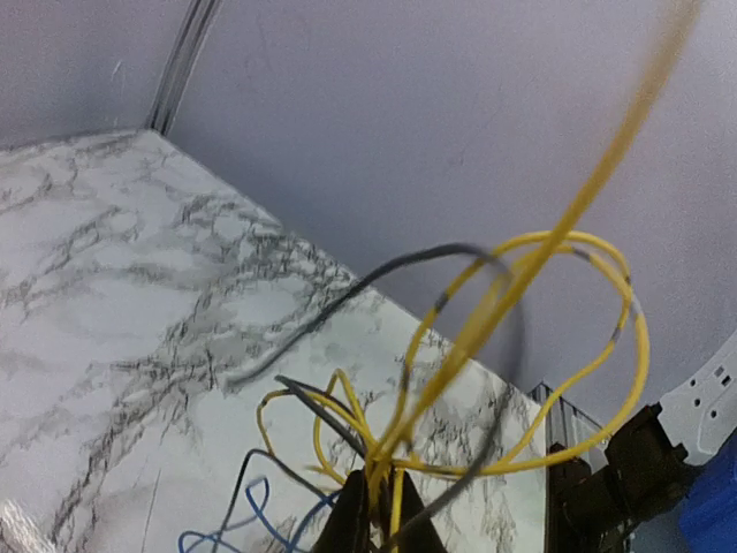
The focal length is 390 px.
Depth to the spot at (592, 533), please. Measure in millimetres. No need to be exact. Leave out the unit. 280
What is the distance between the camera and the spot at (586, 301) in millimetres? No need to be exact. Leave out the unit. 448
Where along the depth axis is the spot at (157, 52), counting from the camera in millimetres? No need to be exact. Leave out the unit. 449
